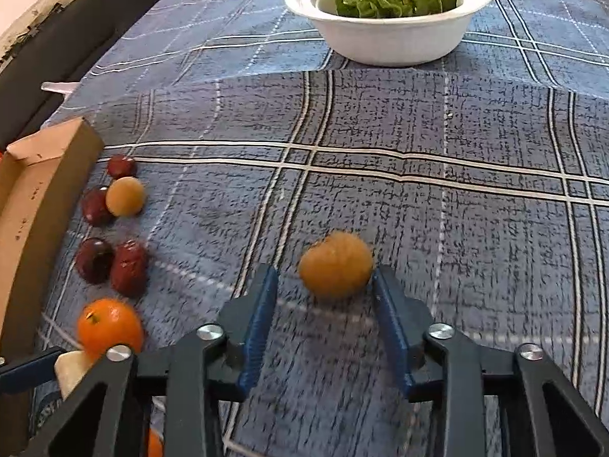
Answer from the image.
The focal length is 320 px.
Prompt: How much is the width of the brownish-yellow round fruit at (338,266)?
A: 0.029 meters
B: 0.049 meters
C: 0.080 meters
Response: A

